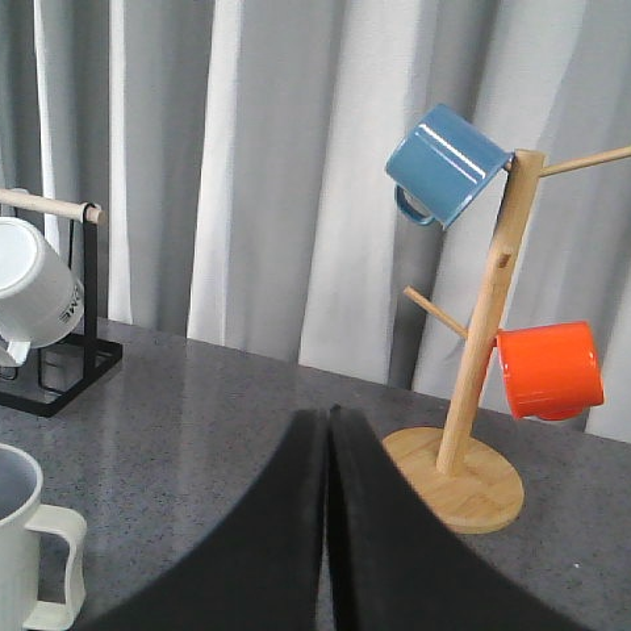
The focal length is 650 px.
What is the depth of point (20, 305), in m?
0.526
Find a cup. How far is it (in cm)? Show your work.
Pixel: (442, 164)
Endpoints: (401, 209), (475, 129)
Apparent size = sqrt((475 - 401)**2 + (209 - 129)**2) = 109 px
Real size ~ 8.6 cm
Depth = focal length * real size / apparent size = 650 * 8.6 / 109 = 51.3 cm
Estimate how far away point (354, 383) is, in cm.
70.8
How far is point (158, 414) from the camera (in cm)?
60.4
